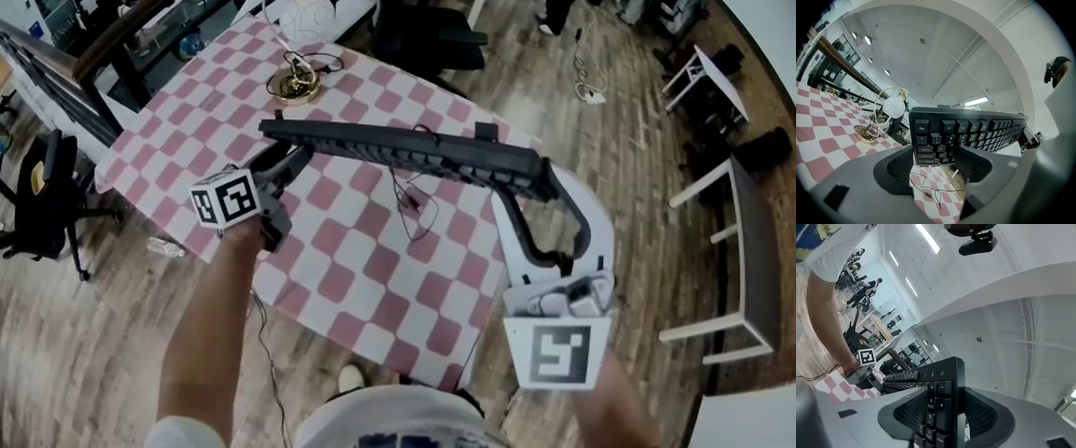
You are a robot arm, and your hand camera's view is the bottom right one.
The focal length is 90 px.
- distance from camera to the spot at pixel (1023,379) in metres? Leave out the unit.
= 2.01
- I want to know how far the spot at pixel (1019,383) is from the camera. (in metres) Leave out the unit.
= 2.22
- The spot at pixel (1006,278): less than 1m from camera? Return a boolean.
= true
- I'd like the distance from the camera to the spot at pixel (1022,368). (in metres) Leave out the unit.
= 1.99
